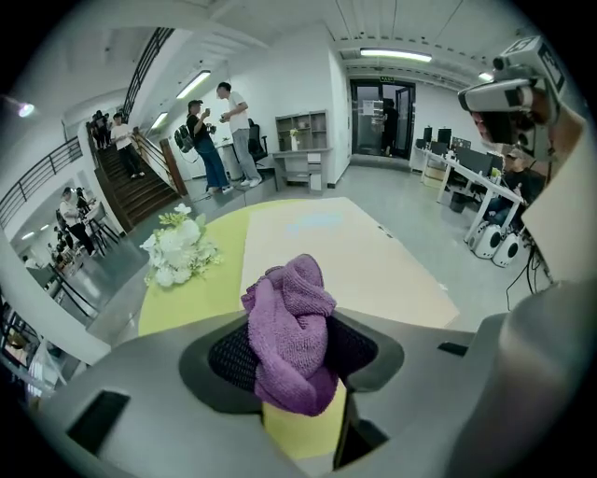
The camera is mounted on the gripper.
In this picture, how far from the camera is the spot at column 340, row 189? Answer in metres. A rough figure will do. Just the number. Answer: 2.4
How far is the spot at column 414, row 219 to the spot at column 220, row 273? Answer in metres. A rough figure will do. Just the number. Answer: 2.1
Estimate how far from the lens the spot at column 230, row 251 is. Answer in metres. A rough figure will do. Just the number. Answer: 0.3
